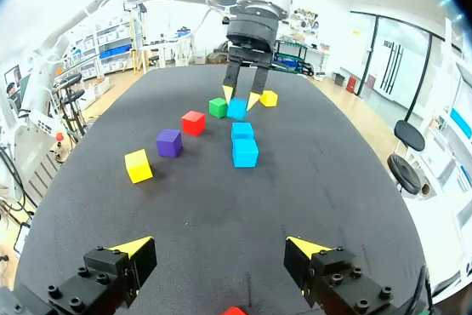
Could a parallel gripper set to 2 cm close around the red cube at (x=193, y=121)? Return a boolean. False
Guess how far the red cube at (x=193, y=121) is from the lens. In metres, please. I'd say 0.282 m.
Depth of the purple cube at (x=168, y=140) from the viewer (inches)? I'd estimate 9.6 in.
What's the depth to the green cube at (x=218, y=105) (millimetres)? It's roughly 327 mm from the lens.
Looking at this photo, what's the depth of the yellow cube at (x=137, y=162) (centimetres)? The depth is 21.2 cm.
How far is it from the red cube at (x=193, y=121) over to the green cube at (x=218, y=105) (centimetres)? Best guess: 7.5 cm.
